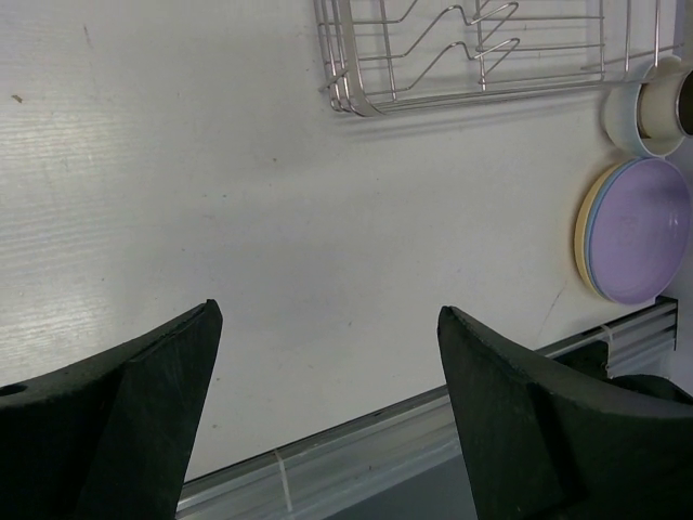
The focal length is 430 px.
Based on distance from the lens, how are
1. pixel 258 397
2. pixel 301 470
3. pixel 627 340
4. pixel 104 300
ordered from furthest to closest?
pixel 627 340 → pixel 301 470 → pixel 258 397 → pixel 104 300

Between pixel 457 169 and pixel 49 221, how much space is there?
38.5 cm

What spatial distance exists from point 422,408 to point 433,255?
0.18m

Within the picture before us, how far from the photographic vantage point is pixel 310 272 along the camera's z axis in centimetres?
41.3

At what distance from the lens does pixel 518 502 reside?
83 mm

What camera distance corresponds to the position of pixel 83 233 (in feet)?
1.07

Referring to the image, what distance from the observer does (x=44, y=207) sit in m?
0.31

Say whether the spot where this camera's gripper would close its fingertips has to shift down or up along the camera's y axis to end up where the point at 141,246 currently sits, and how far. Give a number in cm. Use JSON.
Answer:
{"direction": "up", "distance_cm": 3.1}

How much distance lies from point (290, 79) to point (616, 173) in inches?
16.82

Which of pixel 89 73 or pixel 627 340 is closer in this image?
pixel 89 73

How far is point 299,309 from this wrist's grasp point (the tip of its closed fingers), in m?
0.27

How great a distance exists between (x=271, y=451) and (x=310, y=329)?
5.13 inches

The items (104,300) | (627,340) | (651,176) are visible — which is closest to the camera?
(104,300)

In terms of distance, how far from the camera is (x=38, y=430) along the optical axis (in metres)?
0.06

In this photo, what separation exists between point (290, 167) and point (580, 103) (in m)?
0.39

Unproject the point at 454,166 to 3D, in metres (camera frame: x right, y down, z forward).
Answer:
(0.120, -0.106, 0.465)

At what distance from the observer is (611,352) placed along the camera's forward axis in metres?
0.65

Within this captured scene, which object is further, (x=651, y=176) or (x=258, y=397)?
(x=651, y=176)

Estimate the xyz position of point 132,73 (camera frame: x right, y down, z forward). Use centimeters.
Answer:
(-16.3, -14.5, 32.2)

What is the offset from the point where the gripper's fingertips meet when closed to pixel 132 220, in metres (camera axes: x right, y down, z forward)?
(-0.165, -0.052, 0.190)

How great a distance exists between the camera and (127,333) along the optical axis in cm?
35.2

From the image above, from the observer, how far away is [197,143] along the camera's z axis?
350 mm

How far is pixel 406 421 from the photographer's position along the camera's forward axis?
494 mm

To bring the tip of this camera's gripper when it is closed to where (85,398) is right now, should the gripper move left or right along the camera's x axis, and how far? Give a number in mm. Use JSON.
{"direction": "left", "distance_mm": 40}

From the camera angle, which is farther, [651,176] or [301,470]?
[651,176]

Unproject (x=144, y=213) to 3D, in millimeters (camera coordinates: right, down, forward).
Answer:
(-163, -40, 342)

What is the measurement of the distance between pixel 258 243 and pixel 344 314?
118 millimetres
